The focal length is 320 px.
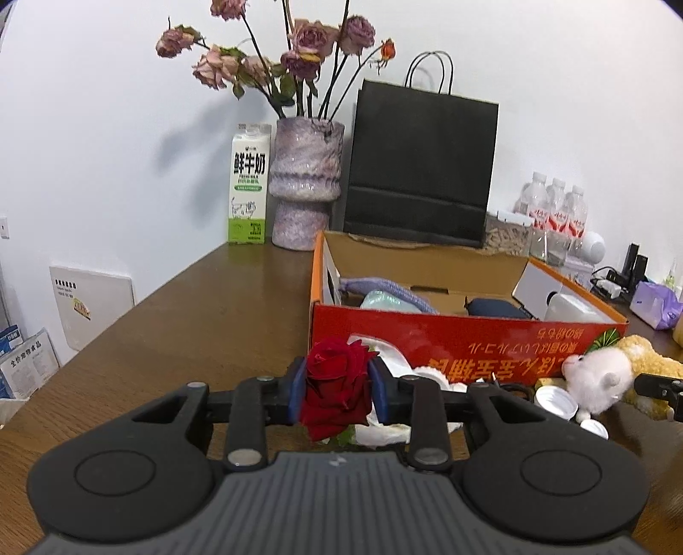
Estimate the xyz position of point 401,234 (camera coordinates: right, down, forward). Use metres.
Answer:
(0.113, -0.093, 0.566)

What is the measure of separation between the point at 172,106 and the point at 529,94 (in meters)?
0.845

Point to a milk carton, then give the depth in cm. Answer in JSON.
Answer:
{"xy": [249, 188], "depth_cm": 57.1}

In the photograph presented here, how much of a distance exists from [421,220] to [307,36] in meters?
0.371

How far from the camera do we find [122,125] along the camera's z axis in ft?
2.035

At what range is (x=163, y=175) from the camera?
2.191ft

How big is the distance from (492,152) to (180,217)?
703 millimetres

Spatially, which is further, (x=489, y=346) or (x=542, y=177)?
(x=542, y=177)

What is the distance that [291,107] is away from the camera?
1.741 ft

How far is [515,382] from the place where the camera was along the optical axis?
23.9cm

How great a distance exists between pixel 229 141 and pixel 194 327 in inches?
19.87

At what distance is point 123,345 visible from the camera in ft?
0.821

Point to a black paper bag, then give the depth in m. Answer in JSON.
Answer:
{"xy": [421, 170], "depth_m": 0.529}

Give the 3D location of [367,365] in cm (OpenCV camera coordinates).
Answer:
(1.3, 3.5, 13.7)

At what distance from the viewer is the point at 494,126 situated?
473mm

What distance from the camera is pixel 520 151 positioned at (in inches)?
23.38

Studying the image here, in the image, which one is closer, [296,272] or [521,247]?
[296,272]

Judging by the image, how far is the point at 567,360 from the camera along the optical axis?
236mm

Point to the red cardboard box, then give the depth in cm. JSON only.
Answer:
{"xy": [465, 337], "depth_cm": 22.2}

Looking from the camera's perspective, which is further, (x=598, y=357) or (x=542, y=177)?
(x=542, y=177)
